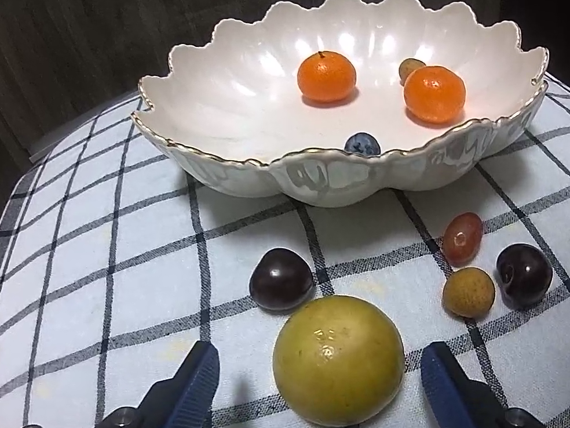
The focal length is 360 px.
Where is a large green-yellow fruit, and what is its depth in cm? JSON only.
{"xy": [338, 358], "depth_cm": 10.8}
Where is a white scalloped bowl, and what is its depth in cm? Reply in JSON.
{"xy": [228, 112], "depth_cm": 27.0}
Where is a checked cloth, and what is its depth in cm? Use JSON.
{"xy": [115, 261], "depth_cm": 19.9}
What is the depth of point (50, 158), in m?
0.307
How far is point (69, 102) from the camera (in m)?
0.470
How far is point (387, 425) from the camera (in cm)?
12.6
